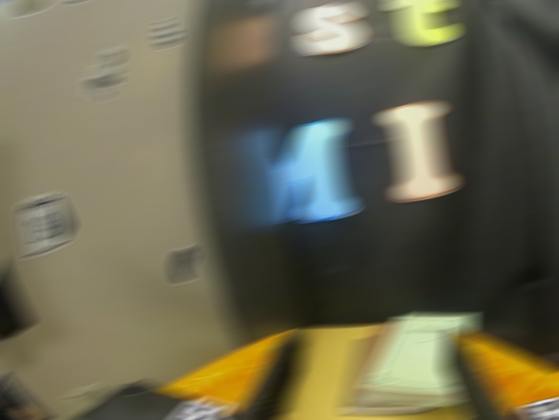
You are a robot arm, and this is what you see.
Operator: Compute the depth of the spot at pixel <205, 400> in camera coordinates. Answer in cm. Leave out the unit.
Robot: 8.3
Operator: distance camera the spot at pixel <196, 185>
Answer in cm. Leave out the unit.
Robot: 37.1
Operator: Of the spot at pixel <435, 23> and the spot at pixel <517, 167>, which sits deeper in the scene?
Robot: spot at pixel <435, 23>
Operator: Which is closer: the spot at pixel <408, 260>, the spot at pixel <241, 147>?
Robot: spot at pixel <241, 147>
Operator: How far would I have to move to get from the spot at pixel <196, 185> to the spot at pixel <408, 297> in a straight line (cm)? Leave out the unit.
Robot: 74.5
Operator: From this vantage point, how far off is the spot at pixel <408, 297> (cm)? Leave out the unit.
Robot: 81.9
